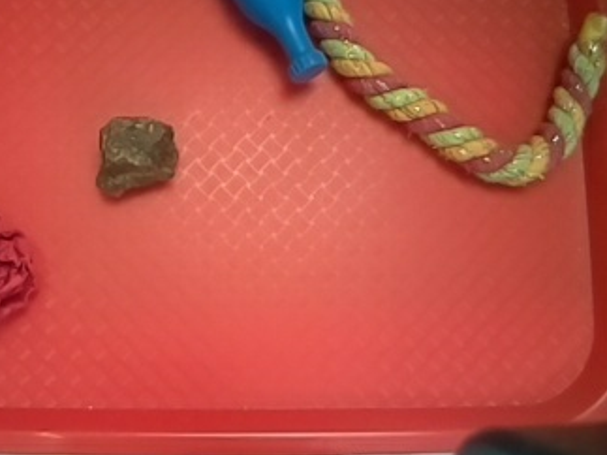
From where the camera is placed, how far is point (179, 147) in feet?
0.95

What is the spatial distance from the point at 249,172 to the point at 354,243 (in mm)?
60

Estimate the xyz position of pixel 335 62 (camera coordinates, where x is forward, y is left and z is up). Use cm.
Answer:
(30.3, -1.5, 7.8)

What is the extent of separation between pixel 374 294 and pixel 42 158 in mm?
168

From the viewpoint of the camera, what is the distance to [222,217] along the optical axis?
0.945 feet

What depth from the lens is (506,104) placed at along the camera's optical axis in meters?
0.32

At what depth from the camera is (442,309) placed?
30.1 centimetres

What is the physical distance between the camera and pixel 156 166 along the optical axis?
0.26 meters

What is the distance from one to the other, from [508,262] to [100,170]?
0.645 feet

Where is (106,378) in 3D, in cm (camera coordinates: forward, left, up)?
(26.8, 8.8, -6.8)

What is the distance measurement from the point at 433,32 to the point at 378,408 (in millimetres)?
184

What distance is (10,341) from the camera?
26.2cm

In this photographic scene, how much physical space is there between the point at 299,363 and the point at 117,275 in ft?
0.31

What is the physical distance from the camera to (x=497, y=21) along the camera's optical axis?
12.87 inches

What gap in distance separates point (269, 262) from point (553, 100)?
0.16 m

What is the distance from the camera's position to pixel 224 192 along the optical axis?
29.0cm

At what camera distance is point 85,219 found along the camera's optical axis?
0.28 metres

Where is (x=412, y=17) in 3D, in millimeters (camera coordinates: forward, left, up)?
(319, -54, 103)
